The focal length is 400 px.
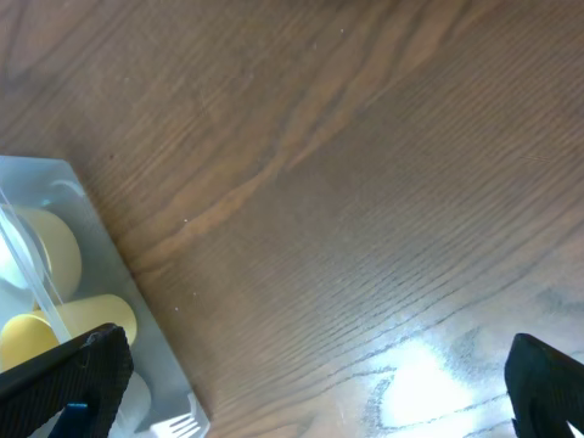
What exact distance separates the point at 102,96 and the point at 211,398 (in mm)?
296

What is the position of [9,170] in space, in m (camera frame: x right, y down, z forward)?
(-0.232, -0.040, 0.334)

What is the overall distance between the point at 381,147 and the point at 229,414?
281mm

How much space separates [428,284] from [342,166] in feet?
0.37

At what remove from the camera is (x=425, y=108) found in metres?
0.28

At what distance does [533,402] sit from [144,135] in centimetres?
34.7

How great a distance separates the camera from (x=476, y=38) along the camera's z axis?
259 mm

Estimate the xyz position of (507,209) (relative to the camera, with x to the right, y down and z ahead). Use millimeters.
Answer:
(152, -6, 269)

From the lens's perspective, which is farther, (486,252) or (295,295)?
(295,295)

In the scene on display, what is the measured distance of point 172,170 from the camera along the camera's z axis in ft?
1.15

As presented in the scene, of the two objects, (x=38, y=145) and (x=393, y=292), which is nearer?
(x=393, y=292)

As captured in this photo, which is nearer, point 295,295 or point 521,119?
point 521,119

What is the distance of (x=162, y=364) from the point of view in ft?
1.25

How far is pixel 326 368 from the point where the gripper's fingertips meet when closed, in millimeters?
258

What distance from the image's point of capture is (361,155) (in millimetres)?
296

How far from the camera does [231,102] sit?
323 mm

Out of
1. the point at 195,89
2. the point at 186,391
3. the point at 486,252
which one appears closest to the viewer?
the point at 486,252

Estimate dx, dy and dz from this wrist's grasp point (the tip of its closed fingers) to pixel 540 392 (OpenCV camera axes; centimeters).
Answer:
(4.6, 0.1, -1.8)

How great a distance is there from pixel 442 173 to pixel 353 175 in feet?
0.21

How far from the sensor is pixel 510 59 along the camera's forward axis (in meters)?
0.25

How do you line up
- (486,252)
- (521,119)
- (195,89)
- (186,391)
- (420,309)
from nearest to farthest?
(521,119) → (486,252) → (420,309) → (195,89) → (186,391)

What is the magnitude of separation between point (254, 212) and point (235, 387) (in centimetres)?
16.6

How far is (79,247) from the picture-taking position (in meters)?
0.38

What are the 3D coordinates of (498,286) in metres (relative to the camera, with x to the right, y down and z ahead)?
(0.151, 0.049, 0.279)

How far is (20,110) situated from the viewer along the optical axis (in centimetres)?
39.5

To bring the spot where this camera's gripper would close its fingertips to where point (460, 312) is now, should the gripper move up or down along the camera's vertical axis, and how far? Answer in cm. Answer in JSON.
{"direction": "down", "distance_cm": 3.6}

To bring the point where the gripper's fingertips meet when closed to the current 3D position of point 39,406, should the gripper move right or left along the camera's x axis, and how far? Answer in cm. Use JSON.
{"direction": "left", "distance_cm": 5.0}
